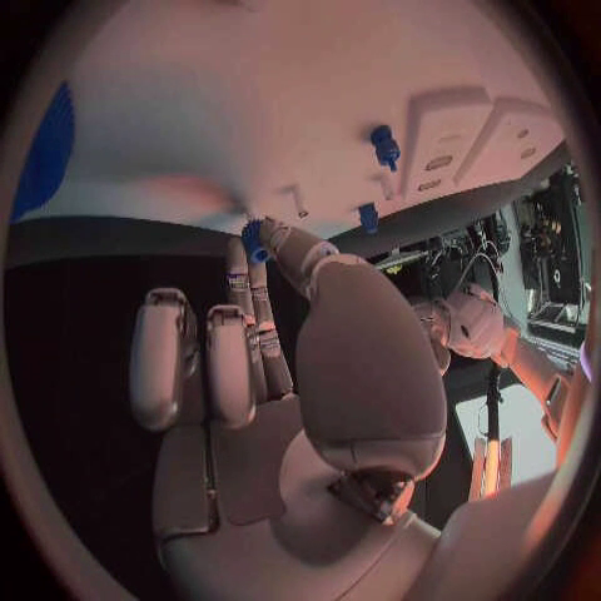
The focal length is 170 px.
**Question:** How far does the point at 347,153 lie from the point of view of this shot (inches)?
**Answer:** 3.5

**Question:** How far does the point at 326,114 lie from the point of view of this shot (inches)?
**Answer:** 2.4

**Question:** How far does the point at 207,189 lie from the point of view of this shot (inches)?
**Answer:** 3.5

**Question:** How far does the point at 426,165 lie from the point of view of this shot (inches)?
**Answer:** 3.6

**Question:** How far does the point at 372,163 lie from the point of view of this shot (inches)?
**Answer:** 4.0

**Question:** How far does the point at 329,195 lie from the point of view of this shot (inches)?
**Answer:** 5.4

